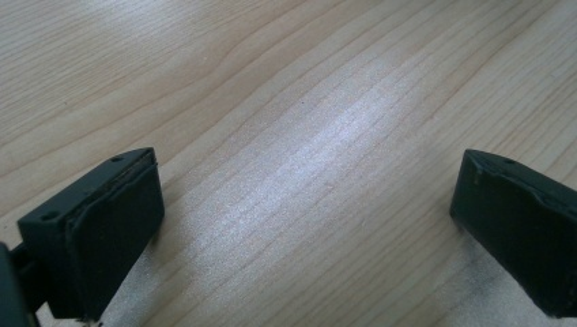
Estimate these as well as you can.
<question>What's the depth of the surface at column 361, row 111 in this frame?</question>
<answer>11 centimeters</answer>
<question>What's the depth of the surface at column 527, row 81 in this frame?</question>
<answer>12 centimeters</answer>
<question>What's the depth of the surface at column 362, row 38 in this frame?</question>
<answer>13 centimeters</answer>
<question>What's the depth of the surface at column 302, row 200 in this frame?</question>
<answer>10 centimeters</answer>
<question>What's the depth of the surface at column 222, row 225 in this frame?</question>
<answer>10 centimeters</answer>
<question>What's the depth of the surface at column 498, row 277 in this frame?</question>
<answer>9 centimeters</answer>
